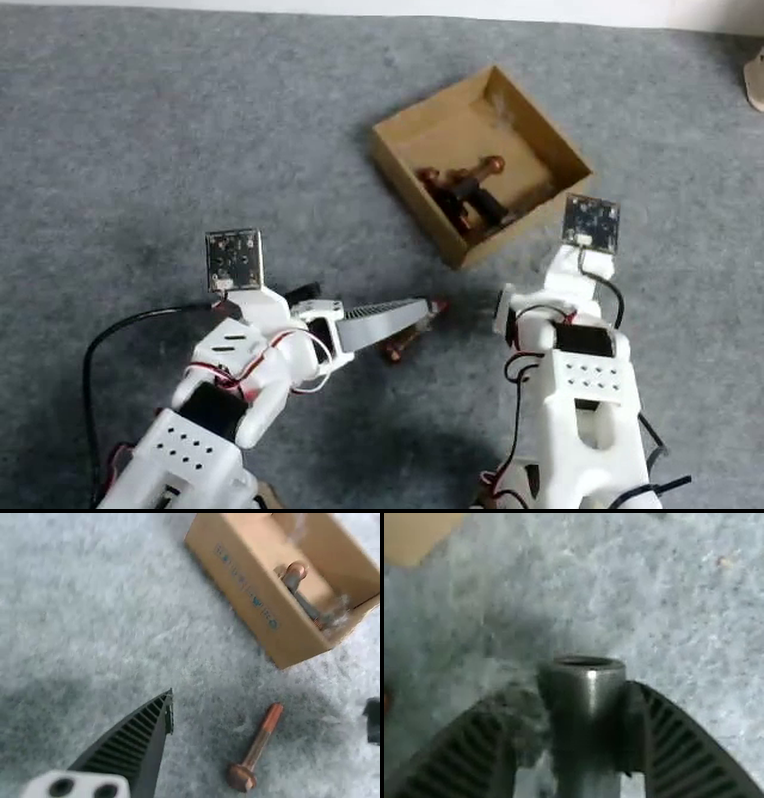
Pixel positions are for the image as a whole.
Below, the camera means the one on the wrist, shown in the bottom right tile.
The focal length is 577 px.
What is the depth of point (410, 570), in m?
0.17
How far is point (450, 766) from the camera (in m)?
0.09
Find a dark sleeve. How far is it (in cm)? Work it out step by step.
Pixel: (582, 780)
Endpoints: (549, 750), (625, 752)
Apparent size = √((625 - 549)² + (752 - 750)²) = 76 px
True size ≈ 1.5 cm
Depth = focal length · true size / apparent size = 577 · 1.5 / 76 = 11.4 cm
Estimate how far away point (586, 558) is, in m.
0.16
